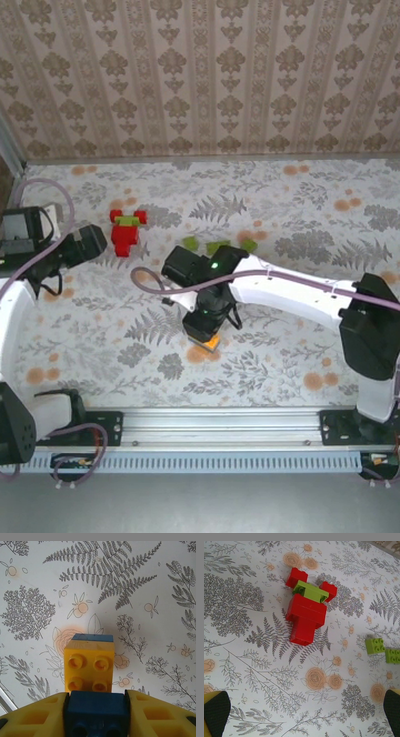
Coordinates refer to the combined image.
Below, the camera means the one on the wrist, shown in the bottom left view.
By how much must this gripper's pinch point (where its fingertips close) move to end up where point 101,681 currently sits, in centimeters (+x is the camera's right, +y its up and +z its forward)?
(0.3, 0.9, 0.6)

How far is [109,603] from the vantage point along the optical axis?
0.537 ft

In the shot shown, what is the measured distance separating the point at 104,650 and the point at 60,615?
91 millimetres

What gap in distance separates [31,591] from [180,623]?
158mm

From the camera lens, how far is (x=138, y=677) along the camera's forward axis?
0.608ft

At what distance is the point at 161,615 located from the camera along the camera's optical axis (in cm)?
16.4

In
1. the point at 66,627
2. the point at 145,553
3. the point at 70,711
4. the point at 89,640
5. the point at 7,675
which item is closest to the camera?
the point at 70,711

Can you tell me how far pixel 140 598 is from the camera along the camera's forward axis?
160mm

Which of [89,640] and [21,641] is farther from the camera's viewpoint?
[21,641]

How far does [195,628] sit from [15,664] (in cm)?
20.8

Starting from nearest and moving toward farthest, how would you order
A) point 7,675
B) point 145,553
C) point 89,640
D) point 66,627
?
point 89,640 < point 145,553 < point 66,627 < point 7,675

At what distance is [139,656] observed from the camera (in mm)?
178

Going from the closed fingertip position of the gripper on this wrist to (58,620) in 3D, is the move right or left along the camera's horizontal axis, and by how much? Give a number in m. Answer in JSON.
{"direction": "left", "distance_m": 0.042}

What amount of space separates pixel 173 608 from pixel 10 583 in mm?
170

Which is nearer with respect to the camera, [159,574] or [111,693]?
[111,693]

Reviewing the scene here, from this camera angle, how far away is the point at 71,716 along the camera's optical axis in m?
0.077

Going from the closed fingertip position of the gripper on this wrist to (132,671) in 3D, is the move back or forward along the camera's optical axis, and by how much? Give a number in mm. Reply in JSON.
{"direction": "forward", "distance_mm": 90}

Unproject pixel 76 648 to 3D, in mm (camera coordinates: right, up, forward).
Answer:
(-13, -6, 98)

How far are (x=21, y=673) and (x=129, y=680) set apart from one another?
131 mm

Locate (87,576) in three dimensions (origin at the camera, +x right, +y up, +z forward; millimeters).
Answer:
(-11, 62, 158)

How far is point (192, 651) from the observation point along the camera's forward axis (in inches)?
6.81

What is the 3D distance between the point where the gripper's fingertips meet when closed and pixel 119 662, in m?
0.092

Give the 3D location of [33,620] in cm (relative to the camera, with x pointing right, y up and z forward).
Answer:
(-7.1, 2.0, 17.4)

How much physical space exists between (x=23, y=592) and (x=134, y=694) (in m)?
0.150

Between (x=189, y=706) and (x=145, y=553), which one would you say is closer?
(x=145, y=553)

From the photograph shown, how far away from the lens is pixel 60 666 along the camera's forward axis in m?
0.188

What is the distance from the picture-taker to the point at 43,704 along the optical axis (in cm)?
7.6
